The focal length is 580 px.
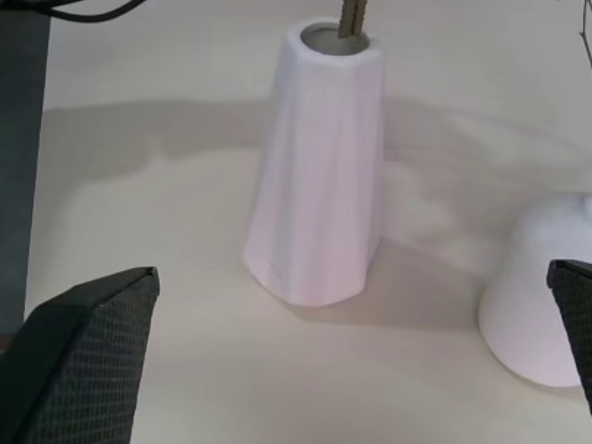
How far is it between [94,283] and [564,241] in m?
0.224

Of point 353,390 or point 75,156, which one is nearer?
point 353,390

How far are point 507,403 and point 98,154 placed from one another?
0.306m

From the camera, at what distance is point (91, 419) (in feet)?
0.236

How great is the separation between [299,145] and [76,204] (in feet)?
0.605

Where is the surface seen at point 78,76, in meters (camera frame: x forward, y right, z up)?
(0.469, -0.176, 0.117)

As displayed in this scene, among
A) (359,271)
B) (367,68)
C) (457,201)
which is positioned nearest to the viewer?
(367,68)

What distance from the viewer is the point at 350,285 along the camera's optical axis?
306mm

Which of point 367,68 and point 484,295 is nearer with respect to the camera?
point 367,68

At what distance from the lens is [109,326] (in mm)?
79

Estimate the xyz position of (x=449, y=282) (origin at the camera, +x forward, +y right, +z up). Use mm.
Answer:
(344, 92, -36)

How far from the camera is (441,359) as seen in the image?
30.6 cm

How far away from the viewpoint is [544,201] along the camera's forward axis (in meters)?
0.274

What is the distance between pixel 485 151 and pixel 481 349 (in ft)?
0.603

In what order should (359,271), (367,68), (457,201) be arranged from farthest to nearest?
1. (457,201)
2. (359,271)
3. (367,68)

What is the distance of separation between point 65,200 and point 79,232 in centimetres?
3.3

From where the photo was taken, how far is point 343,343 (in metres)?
0.309

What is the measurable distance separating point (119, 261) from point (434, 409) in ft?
0.637

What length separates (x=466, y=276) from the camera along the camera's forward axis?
34.8 cm

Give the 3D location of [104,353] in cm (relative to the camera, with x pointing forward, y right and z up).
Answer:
(7.7, -2.6, -1.8)

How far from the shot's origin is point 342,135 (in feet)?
0.811

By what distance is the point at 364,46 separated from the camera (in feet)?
0.802

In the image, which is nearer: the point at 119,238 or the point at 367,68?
the point at 367,68
